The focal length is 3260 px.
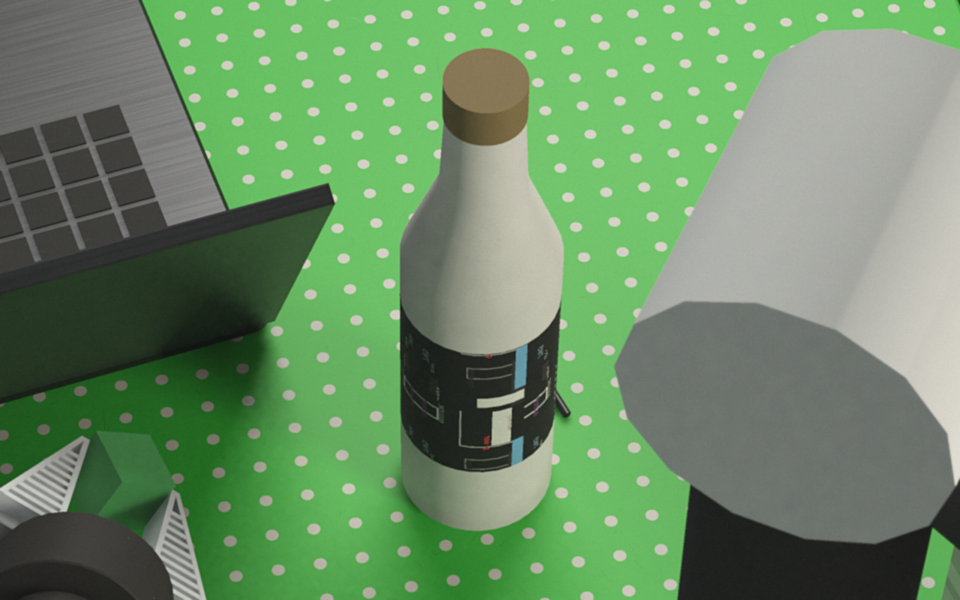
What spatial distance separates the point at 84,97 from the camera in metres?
1.40

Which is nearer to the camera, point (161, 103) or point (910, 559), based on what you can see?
point (910, 559)

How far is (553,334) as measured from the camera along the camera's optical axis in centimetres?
120.8

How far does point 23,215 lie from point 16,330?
0.18m

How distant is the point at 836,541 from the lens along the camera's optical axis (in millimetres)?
654

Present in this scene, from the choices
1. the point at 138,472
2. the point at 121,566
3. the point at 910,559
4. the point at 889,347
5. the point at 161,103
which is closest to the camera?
the point at 889,347

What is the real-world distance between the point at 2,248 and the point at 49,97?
0.279ft

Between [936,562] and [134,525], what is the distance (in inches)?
12.49

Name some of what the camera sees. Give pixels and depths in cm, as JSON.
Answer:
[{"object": "cube", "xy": [122, 478], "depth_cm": 116.3}]

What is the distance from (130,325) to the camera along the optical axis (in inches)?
49.04

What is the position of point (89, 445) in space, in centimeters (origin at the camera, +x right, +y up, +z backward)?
(-14.1, -5.3, -117.6)

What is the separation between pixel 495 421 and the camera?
1224mm

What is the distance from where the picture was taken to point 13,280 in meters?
1.12

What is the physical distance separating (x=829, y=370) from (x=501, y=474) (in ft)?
2.19

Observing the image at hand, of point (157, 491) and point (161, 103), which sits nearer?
point (157, 491)

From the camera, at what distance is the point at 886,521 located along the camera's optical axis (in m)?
0.62

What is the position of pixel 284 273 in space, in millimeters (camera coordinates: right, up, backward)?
(-74, 10, -1241)

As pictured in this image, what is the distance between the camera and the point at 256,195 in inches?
54.48
